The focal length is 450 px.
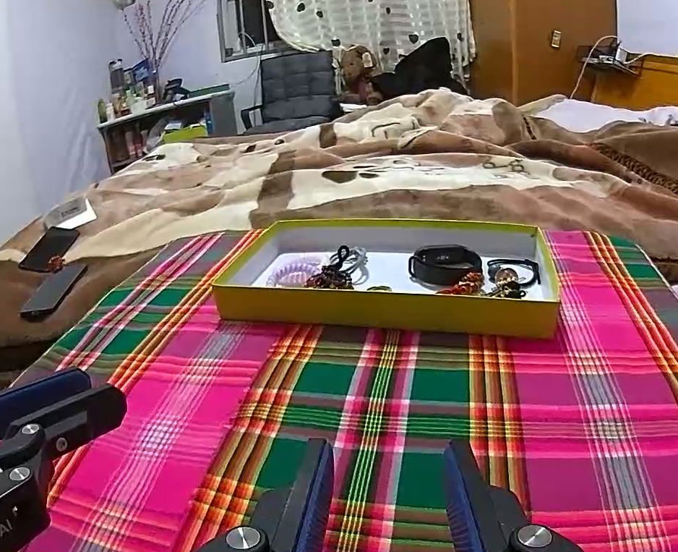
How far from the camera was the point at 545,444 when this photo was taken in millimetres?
216

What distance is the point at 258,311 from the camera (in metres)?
0.366

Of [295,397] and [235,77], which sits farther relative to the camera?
[235,77]

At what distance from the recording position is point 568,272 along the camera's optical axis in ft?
1.281

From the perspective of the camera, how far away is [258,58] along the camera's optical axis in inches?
101.32

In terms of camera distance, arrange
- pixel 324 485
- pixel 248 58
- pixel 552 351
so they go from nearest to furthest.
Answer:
1. pixel 324 485
2. pixel 552 351
3. pixel 248 58

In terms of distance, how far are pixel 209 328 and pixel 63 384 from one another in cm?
20.4

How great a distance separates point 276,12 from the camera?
236.6 centimetres

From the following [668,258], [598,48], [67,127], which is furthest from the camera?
[67,127]

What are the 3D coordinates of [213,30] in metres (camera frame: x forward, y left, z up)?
(2.483, 0.830, 1.597)

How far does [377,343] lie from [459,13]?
8.761ft

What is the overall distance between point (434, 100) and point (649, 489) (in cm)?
149.1

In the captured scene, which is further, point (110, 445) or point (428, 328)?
point (428, 328)

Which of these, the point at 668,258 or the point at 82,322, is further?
the point at 668,258

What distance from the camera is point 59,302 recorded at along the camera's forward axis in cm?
61.6

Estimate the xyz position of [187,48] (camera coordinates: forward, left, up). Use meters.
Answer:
(2.505, 0.998, 1.497)

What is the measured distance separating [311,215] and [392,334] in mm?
472

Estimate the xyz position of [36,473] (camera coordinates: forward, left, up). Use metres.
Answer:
(0.101, 0.093, -0.054)

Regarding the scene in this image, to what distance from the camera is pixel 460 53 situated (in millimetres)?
2413

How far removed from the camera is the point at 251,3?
8.022 ft

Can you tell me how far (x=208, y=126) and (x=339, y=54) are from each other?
0.872 m

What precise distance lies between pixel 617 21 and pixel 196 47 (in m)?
2.408

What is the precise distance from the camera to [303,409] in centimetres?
26.8
